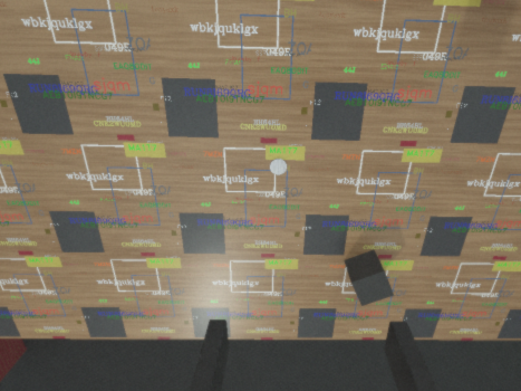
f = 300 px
Horizontally, the block @ 368,277 is offset from the gripper to the right.
The side-to-side move that centers the gripper on the point at 151,327 is 0.22 meters left.
In the pointing direction, the distance still to close between the jaws and the block @ 368,277 is 0.21 meters.
The lateral move that lines the hand up with the point at 113,220 is 0.23 meters left.
